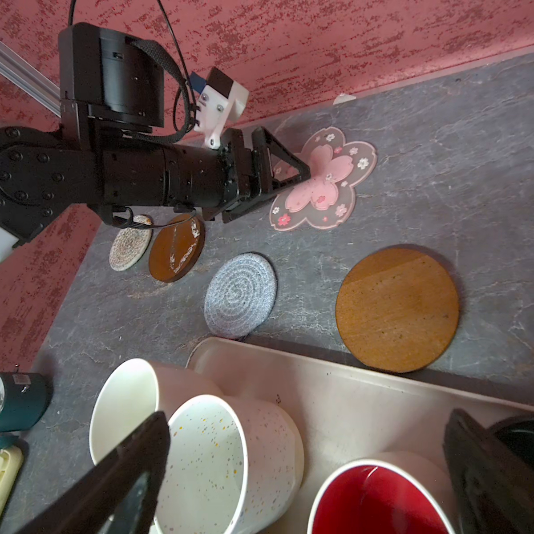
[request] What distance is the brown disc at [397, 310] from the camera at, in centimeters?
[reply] ~27.0 cm
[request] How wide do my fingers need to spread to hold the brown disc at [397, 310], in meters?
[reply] ~0.108 m
